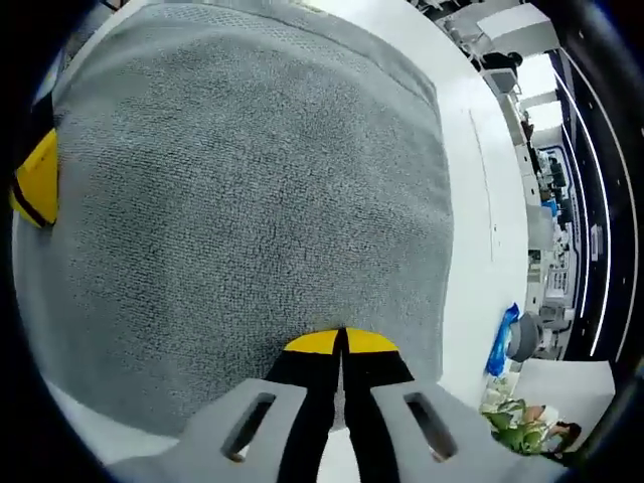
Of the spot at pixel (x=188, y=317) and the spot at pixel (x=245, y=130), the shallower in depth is the spot at pixel (x=188, y=317).
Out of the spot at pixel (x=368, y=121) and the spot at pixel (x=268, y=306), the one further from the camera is the spot at pixel (x=368, y=121).
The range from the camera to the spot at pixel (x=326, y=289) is 0.115 m.
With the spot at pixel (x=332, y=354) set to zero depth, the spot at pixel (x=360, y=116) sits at 0.059 m.
